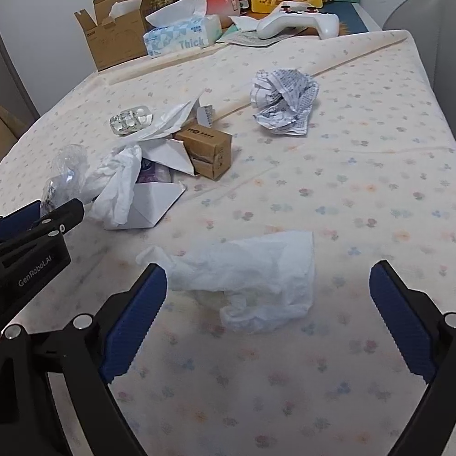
**Question:** What's farther from the viewpoint: the small brown box seen at (207,146) or the white tissue seen at (257,282)? Answer in a sentence.
**Answer:** Of the two, the small brown box seen at (207,146) and the white tissue seen at (257,282), the farther is the small brown box.

**Question:** The small brown box seen at (207,146) — how wide is it in reality? Roughly is fine. Answer in a sentence.
**Answer:** Width-wise, the small brown box seen at (207,146) comes in at 4 cm.

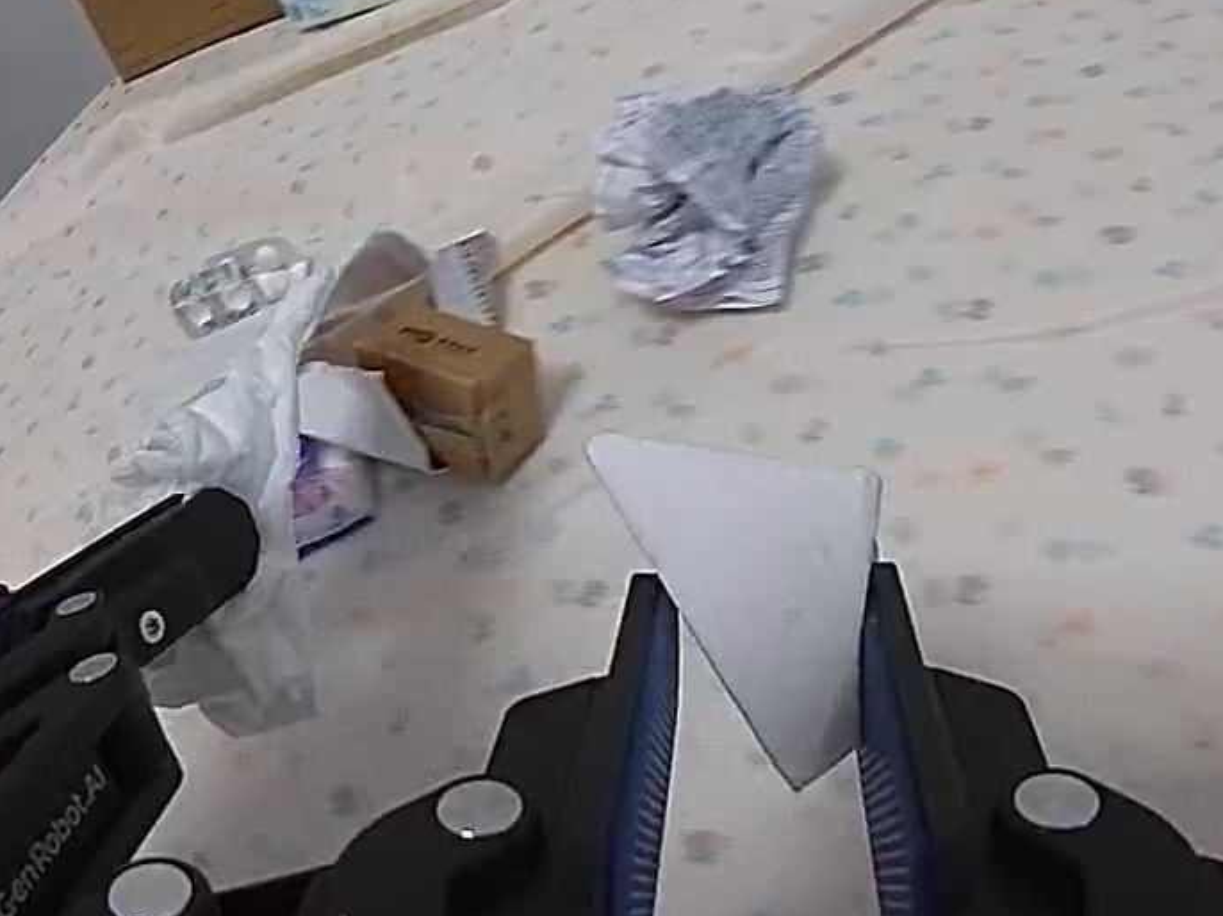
**Question:** The brown carton seen at (450,371) — how wide is it in reality? Roughly is fine. Answer in a sentence.
**Answer:** Width-wise, the brown carton seen at (450,371) comes in at 4 cm.

